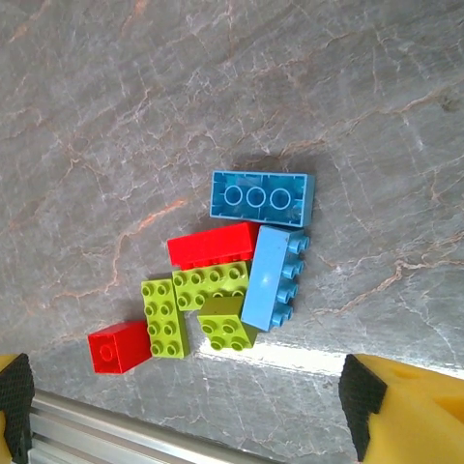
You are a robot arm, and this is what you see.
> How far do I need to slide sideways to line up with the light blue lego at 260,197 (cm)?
4.9 to the right
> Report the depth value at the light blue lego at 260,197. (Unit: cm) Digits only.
24.5
